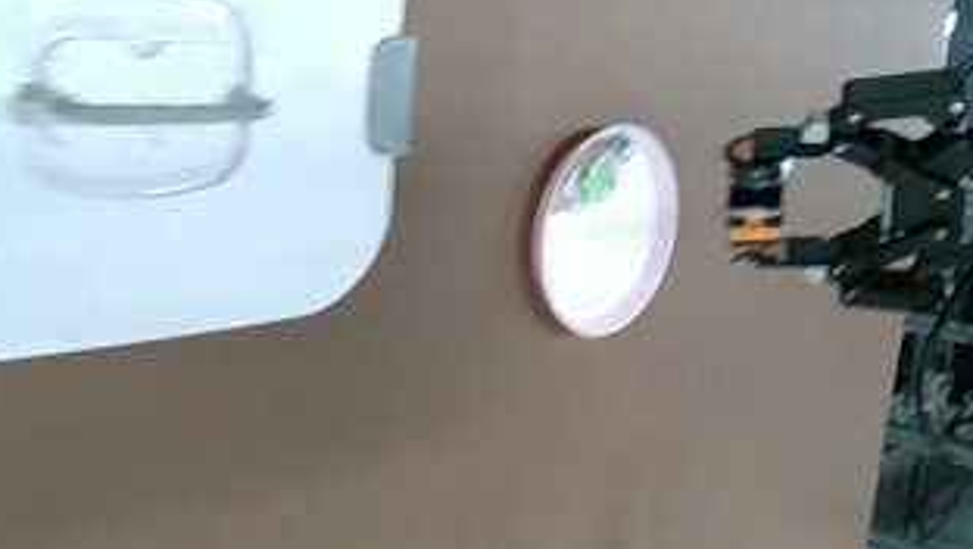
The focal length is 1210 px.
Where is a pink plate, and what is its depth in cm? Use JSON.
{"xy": [603, 229], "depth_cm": 104.9}
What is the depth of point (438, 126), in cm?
90.5
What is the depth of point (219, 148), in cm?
59.4
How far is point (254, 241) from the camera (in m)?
0.620
